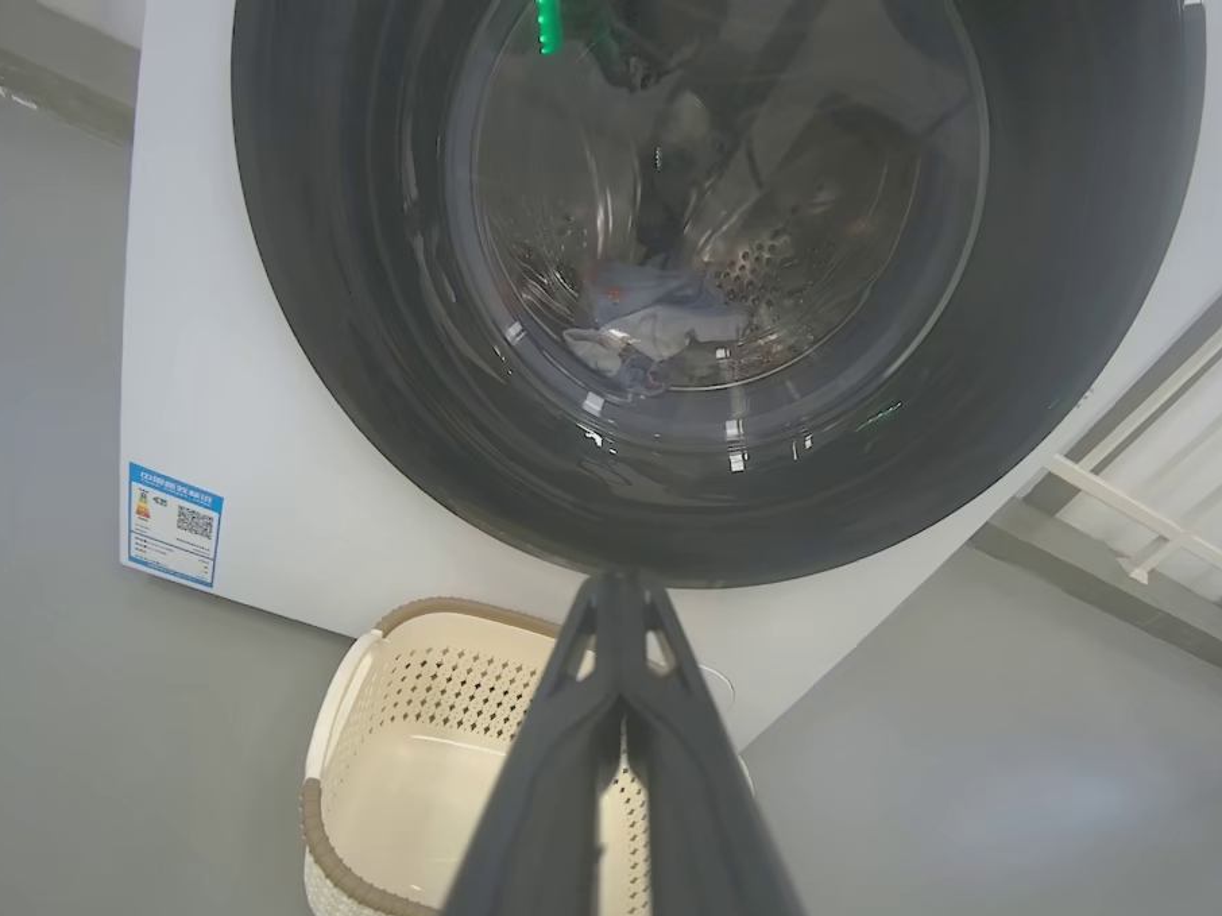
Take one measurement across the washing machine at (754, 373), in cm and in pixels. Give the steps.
Real size ≈ 64.5 cm
Edge pixels: (123, 373), (1137, 373)
Apparent size = 1137 - 123 = 1014 px
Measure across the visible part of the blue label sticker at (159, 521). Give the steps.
Real size ≈ 6.8 cm
Edge pixels: (128, 511), (218, 541)
Apparent size = √((218 - 128)² + (541 - 511)²) = 95 px
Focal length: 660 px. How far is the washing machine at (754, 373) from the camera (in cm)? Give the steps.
Depth = focal length · real size / apparent size = 660 · 64.5 / 1014 = 42.0 cm
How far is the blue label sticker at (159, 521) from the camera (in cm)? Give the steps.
Depth = focal length · real size / apparent size = 660 · 6.8 / 95 = 47.2 cm
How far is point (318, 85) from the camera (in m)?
0.295
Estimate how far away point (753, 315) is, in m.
0.459
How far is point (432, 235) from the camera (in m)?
0.365
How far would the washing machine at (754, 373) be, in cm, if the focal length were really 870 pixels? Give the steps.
Depth = focal length · real size / apparent size = 870 · 64.5 / 1014 = 55.3 cm
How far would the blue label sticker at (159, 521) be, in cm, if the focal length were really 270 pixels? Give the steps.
Depth = focal length · real size / apparent size = 270 · 6.8 / 95 = 19.3 cm
